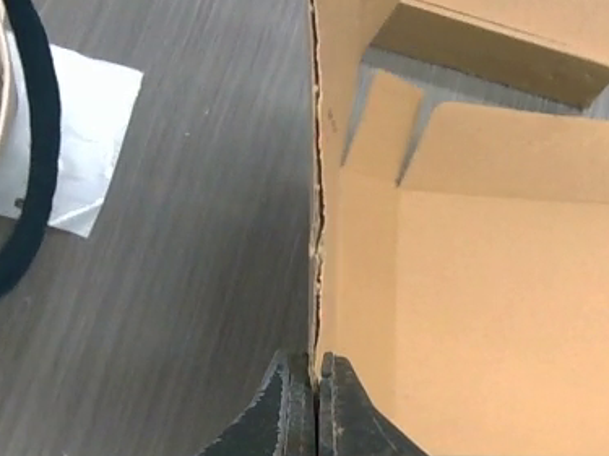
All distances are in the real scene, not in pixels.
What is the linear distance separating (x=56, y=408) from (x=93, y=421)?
0.96 inches

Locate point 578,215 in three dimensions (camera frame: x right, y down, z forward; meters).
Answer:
(0.199, -0.009, 0.456)

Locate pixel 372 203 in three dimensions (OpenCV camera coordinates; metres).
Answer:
(0.045, -0.015, 0.420)

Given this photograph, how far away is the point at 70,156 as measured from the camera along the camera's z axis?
0.436 meters

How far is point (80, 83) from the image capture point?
0.450m

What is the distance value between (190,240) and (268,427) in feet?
1.157

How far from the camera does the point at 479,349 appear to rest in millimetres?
422

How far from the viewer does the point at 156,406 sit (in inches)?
16.02

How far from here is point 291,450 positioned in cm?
8.4

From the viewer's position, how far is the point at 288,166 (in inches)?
18.13

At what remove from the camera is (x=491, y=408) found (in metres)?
0.415

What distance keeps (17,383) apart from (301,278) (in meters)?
0.194

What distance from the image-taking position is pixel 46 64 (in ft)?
1.043

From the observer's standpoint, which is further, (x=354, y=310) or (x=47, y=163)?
(x=354, y=310)

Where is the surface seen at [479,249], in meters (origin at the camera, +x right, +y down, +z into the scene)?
(0.121, 0.015, 0.435)

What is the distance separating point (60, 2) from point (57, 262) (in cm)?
18.5

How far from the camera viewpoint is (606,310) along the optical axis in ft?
1.464

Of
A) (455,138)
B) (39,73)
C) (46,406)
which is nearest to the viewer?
(39,73)

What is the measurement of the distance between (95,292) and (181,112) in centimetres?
13.8

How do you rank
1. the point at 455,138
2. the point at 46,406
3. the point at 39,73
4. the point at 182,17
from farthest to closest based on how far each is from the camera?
the point at 182,17 → the point at 455,138 → the point at 46,406 → the point at 39,73

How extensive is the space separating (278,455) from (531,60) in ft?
1.457
